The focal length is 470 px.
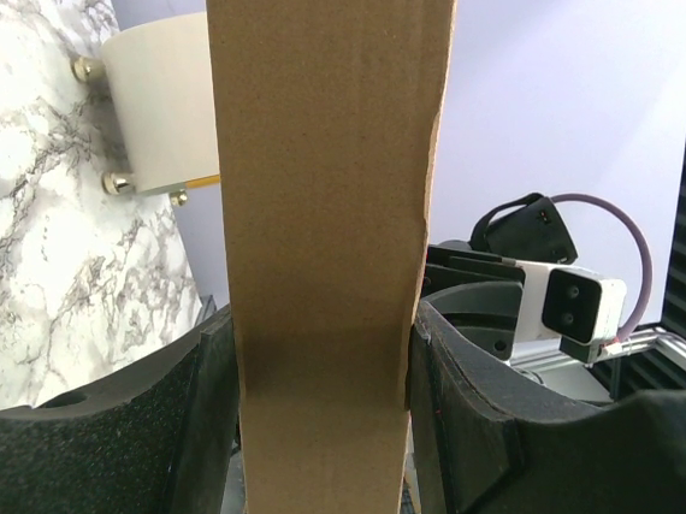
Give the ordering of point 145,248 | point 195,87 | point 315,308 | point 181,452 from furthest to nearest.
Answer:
point 145,248
point 195,87
point 315,308
point 181,452

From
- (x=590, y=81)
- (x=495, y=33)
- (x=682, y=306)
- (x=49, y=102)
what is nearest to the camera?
(x=49, y=102)

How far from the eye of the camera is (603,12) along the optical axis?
789 mm

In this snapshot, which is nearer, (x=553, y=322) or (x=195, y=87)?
(x=553, y=322)

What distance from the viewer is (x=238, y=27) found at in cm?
9.9

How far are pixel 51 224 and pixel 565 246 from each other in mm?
426

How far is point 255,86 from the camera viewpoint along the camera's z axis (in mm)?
104

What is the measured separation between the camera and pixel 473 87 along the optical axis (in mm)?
805

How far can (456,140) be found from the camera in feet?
2.753

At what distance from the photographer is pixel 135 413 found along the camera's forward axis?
0.071 m

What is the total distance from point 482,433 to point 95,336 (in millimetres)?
460

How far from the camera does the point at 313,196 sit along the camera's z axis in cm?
11.3

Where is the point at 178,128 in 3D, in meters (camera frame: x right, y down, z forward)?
(-0.174, -0.137, 0.500)

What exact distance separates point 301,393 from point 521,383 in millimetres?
70

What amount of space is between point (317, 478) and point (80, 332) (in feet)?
1.168

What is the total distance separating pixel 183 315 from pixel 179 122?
0.342m

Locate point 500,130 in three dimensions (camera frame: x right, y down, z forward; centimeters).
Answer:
(28.3, -22.8, 84.3)

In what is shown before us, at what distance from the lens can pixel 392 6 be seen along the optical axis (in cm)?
9.6

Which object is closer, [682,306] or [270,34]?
[270,34]

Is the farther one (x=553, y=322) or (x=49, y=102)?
(x=49, y=102)

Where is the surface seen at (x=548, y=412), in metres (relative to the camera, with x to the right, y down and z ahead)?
(0.027, 0.021, 0.063)

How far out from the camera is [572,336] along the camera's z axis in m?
0.298

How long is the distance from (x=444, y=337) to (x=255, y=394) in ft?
0.194
